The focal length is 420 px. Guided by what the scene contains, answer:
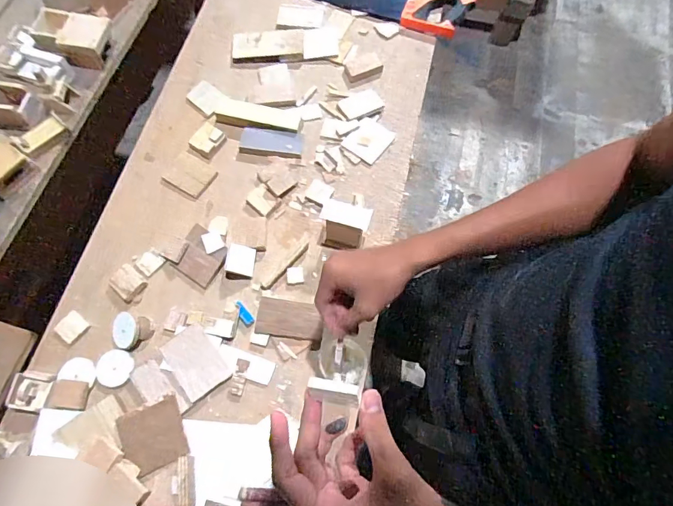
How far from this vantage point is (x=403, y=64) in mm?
900

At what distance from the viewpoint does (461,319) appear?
45.0cm

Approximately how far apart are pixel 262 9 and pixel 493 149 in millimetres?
1144

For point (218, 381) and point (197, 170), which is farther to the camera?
point (197, 170)

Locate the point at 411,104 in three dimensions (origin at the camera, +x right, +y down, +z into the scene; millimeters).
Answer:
(152, -301, 862)

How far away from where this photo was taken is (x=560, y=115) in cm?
176.1

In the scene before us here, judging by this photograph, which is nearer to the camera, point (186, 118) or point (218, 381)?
point (218, 381)

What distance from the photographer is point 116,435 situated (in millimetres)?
593

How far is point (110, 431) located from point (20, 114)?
577mm

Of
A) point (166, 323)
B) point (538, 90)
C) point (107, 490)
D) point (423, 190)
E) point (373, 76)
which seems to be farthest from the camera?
point (538, 90)

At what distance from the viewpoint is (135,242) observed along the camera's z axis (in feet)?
2.405

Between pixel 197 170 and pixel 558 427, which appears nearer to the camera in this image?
pixel 558 427

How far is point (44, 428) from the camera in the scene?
60.8 centimetres

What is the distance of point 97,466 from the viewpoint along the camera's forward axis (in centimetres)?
57.2

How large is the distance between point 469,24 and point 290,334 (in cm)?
178.8

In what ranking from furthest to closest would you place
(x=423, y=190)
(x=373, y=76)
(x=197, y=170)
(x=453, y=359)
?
(x=423, y=190), (x=373, y=76), (x=197, y=170), (x=453, y=359)

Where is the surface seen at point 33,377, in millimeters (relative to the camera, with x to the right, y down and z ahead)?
(-461, 189, 632)

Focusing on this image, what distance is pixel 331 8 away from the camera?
930mm

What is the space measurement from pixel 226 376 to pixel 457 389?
1.214 ft

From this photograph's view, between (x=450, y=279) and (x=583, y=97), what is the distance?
1791mm

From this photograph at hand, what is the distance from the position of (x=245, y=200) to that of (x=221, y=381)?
1.041ft

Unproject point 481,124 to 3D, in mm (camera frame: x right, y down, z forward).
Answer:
(603, -535, 1764)

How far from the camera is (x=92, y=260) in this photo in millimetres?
717
